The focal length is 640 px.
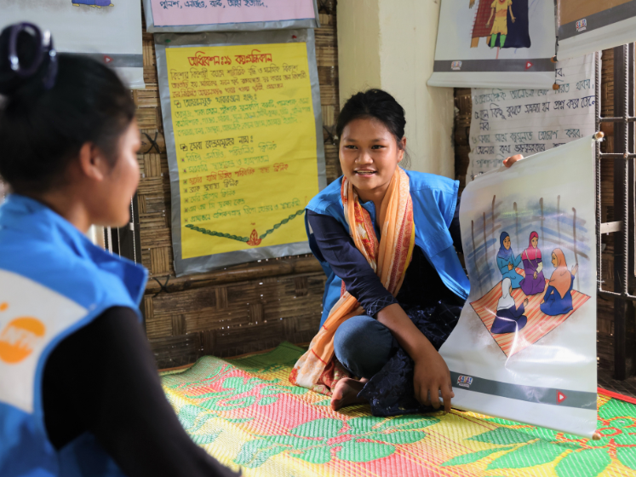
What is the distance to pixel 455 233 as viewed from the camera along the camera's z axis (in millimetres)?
2363

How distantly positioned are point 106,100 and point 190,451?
45cm

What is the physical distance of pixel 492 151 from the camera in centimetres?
294

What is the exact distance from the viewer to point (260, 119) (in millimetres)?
3066

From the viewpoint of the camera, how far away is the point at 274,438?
193cm

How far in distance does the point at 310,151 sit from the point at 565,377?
180cm

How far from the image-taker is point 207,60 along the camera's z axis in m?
2.96

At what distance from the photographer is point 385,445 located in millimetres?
1845

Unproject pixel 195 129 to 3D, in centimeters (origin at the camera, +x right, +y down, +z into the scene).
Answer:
(-57, -50, 295)

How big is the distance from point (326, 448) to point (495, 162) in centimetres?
165

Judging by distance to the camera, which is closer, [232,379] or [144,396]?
[144,396]

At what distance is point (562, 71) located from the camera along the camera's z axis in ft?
8.27

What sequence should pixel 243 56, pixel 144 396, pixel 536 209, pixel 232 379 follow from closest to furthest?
pixel 144 396 → pixel 536 209 → pixel 232 379 → pixel 243 56

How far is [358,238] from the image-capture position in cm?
229

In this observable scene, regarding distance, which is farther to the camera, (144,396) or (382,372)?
(382,372)

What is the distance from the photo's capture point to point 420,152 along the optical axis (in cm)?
311

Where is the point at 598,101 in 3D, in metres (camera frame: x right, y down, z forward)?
(1.04, -0.51, 2.38)

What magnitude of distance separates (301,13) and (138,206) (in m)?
1.20

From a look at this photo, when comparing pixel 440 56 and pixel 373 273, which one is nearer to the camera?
pixel 373 273

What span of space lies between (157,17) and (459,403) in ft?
6.70

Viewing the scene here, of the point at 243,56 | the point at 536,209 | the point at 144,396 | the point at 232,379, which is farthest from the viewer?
the point at 243,56

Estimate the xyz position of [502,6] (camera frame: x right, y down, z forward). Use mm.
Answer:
(786, -987, 2729)

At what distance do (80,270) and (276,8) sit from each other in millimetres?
2523
